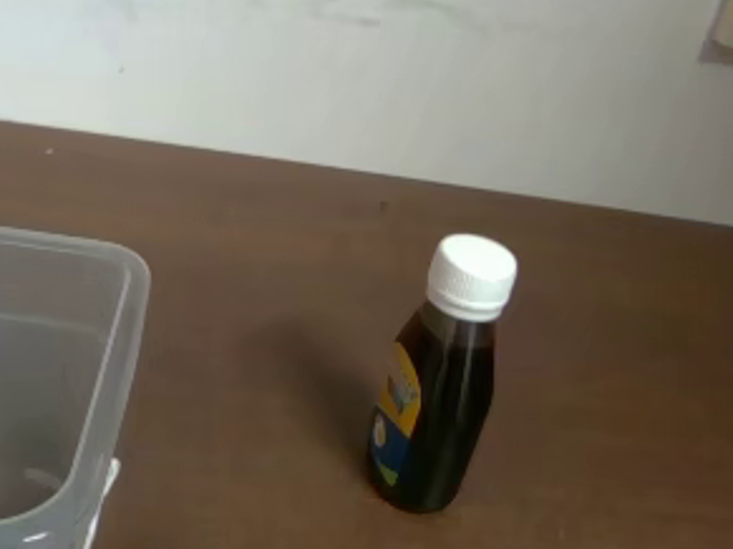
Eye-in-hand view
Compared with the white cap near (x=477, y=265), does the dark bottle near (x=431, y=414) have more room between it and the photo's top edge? yes
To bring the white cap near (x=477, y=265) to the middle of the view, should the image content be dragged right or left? left
